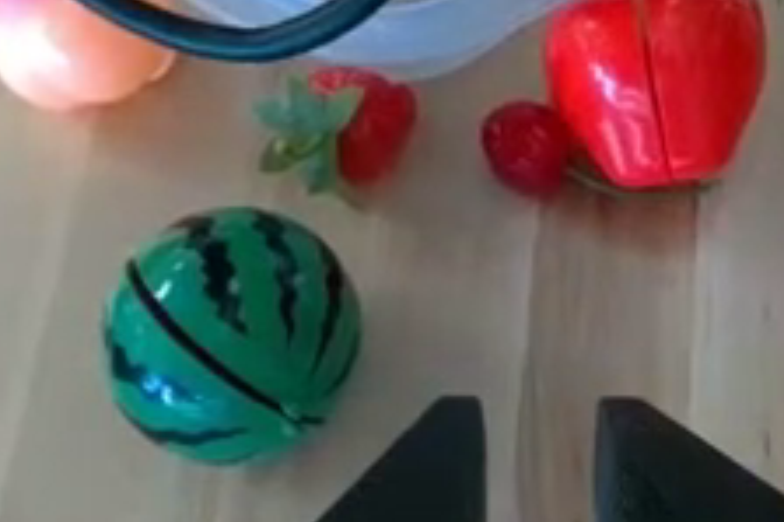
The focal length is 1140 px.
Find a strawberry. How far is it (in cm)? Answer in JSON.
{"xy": [344, 113], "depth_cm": 30.4}
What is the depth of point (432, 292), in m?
0.310
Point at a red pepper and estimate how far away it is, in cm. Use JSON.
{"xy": [652, 54], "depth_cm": 28.1}
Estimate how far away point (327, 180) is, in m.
0.311
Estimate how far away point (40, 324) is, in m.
0.316
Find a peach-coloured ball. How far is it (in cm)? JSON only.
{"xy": [71, 61], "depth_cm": 31.4}
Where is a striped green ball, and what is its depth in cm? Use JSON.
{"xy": [232, 313], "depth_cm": 25.1}
